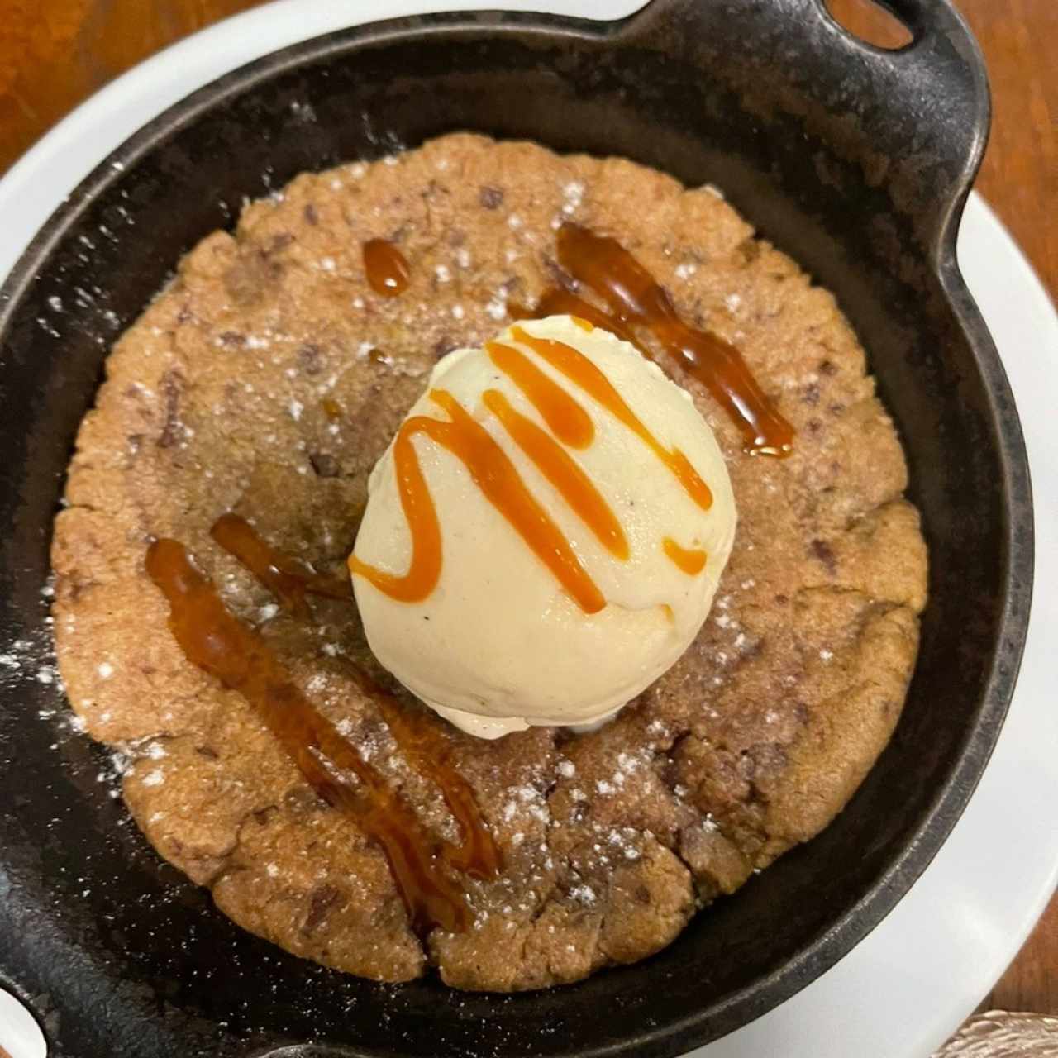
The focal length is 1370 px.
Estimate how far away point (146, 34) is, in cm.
28.5
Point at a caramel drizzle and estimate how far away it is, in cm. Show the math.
Location: (314, 741)
Endpoints: (150, 548), (469, 922)
Span in pixels = √((469 - 150)² + (922 - 548)²) = 492 px
True span ≈ 8.1 cm
Distance = focal length · true span / span in pixels = 1370 · 8.1 / 492 = 22.6 cm
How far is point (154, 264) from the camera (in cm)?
23.9
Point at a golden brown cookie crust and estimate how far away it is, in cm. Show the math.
Location: (307, 496)
Endpoints: (104, 388), (872, 756)
Span in pixels = √((872 - 104)² + (756 - 388)²) = 852 px
True span ≈ 14.2 cm
Distance = focal length · true span / span in pixels = 1370 · 14.2 / 852 = 22.8 cm
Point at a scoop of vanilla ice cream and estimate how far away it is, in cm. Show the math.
Location: (508, 589)
Endpoints: (441, 713), (664, 377)
Span in pixels = √((664 - 441)² + (713 - 377)²) = 403 px
True span ≈ 6.2 cm
Distance = focal length · true span / span in pixels = 1370 · 6.2 / 403 = 21.1 cm
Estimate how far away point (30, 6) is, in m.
0.287
